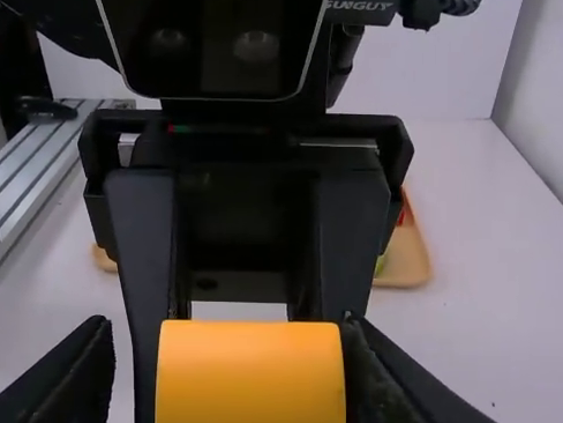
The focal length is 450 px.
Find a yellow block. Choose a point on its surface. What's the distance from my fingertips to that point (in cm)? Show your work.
Where the fingertips would meet: pixel (223, 339), depth ~ 9.5 cm
Yellow block: pixel (238, 381), depth ~ 7.5 cm
Forward = object depth - fingertip depth = 7.5 - 9.5 = -2.0 cm
Right of the fingertips ~ 0.2 cm
Down from the fingertips ~ 0.0 cm
Total distance = sqrt(forward**2 + right**2 + down**2) = sqrt((-2.0)**2 + 0.2**2 + 0.0**2) = 2.0 cm
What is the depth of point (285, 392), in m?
0.074
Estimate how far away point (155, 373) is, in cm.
9.7
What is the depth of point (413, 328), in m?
0.426
